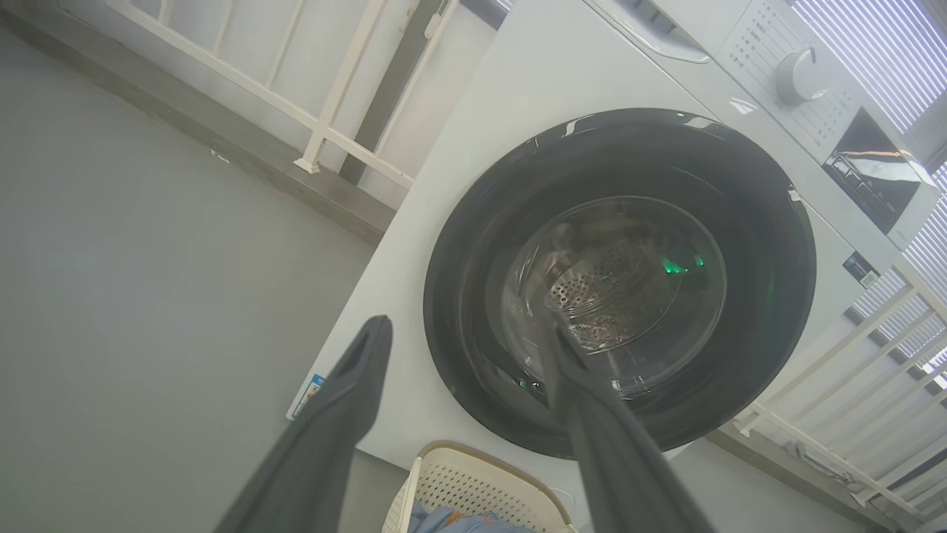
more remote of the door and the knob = The door
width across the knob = 6cm
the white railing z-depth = 123cm
